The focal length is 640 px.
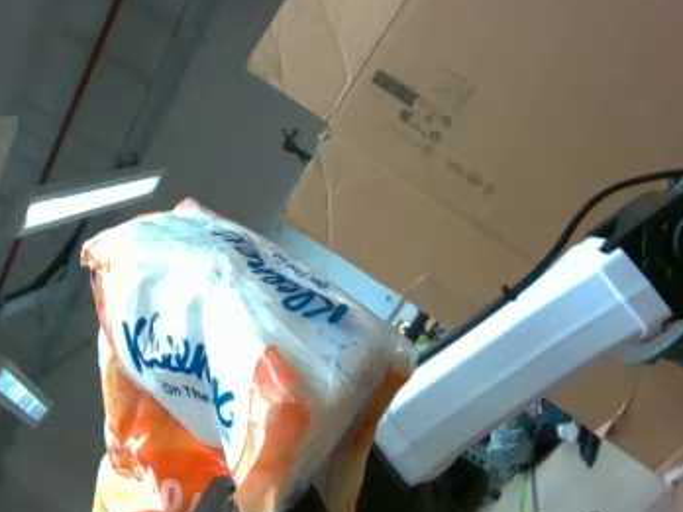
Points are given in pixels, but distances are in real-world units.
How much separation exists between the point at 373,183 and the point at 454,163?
0.13 m

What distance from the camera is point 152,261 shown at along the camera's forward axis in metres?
0.11

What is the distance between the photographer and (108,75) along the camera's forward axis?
4495mm

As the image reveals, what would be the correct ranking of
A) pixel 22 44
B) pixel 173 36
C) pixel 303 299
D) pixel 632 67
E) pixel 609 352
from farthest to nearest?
pixel 173 36 → pixel 22 44 → pixel 632 67 → pixel 609 352 → pixel 303 299

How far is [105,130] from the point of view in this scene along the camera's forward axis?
4548 millimetres

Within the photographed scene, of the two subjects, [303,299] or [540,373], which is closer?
[303,299]

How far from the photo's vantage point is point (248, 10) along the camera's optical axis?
4.44 m

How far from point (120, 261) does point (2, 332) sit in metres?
5.64

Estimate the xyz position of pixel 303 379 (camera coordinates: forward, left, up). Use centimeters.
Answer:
(9.2, 0.6, -1.8)

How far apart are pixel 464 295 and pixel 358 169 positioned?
26.4 cm

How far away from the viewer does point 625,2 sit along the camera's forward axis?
0.96 metres

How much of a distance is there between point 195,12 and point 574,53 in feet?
13.11

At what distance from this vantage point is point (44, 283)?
4.78 m

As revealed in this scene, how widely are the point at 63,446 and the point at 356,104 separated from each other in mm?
4909

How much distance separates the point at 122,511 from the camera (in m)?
0.12

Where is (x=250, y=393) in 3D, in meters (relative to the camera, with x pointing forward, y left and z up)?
(0.092, 0.013, -0.020)

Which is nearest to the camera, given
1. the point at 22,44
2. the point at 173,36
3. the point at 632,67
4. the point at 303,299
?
the point at 303,299

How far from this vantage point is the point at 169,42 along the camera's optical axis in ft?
14.48

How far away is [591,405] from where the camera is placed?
1.00m

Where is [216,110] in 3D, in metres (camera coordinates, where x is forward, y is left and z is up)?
(4.535, 0.899, 1.039)

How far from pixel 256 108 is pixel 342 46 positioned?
3.59m

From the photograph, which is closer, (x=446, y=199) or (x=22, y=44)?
(x=446, y=199)

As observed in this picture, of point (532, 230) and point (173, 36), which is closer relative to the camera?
point (532, 230)
